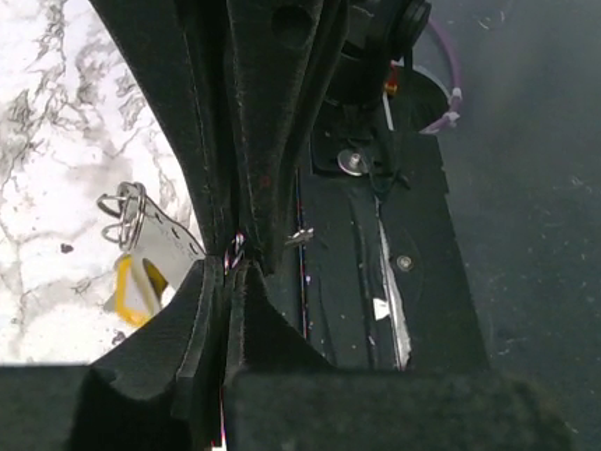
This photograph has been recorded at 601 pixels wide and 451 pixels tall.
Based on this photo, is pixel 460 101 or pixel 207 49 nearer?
pixel 207 49

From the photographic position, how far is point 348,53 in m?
0.45

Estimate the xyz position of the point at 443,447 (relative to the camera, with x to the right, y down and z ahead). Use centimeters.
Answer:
(0.8, 1.3, 3.2)

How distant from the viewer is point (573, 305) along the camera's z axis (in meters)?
0.43

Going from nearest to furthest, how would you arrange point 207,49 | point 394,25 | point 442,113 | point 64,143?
point 207,49 → point 394,25 → point 64,143 → point 442,113

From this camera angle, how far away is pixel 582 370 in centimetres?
39.6

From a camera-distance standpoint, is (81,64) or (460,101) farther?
(460,101)

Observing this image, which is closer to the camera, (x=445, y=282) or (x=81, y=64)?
(x=445, y=282)

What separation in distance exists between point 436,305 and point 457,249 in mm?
55

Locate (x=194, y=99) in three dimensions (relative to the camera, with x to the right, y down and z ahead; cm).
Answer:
(-2.3, -2.7, 11.4)

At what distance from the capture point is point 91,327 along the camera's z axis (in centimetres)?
34.8

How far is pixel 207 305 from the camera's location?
0.11 m

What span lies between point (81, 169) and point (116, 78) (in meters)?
0.11

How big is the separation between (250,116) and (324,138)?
1.187 feet

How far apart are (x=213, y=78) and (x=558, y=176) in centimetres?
45.9

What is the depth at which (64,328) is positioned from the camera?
344 millimetres

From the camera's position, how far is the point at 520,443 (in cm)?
3.3

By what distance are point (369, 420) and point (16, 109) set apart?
0.48m

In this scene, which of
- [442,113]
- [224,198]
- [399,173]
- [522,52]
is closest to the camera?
[224,198]

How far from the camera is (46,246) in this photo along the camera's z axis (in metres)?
0.37

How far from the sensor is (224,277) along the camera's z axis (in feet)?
0.42

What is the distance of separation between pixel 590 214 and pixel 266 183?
1.416 feet

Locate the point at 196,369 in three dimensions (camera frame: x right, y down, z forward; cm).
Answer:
(-1.5, 2.0, 7.7)
